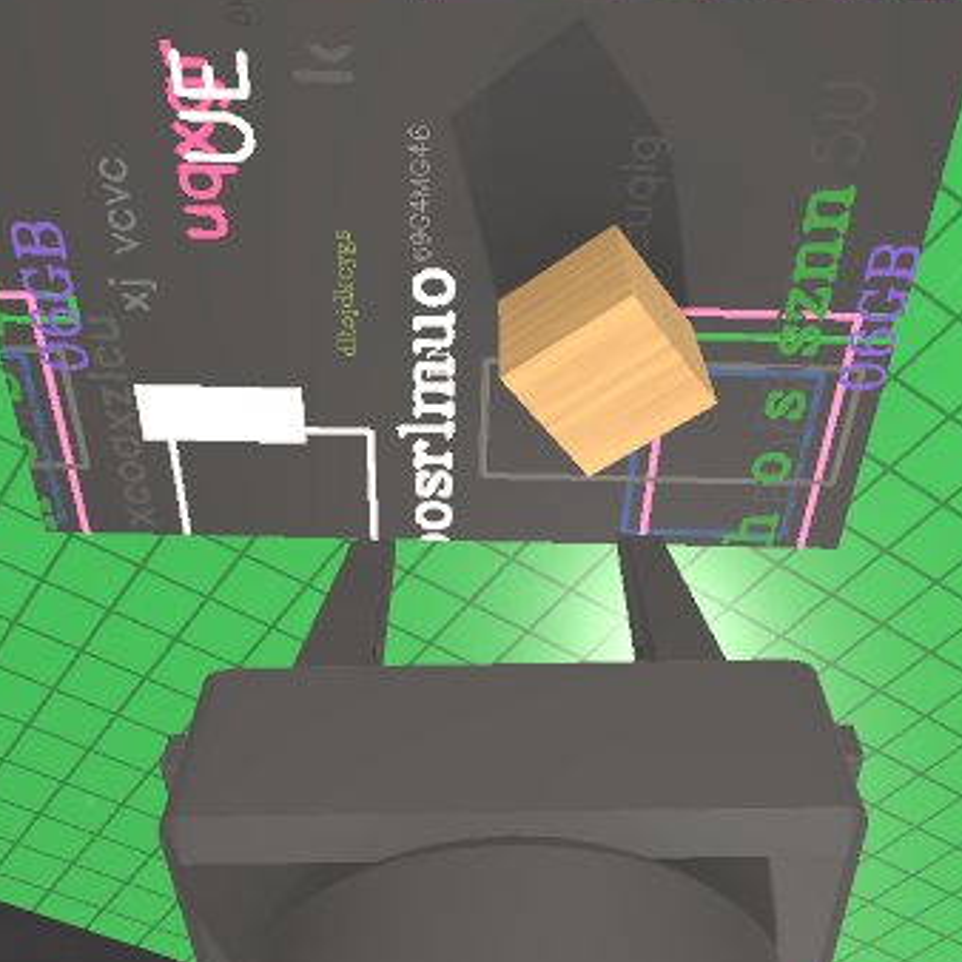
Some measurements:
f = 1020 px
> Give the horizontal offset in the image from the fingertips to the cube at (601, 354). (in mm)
Right: 19mm.
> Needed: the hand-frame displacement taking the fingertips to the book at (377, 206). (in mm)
Left: 27mm, up: 41mm and forward: 59mm.
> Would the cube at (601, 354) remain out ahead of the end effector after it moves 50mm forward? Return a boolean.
False
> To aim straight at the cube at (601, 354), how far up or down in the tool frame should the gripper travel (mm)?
Up: 23mm.
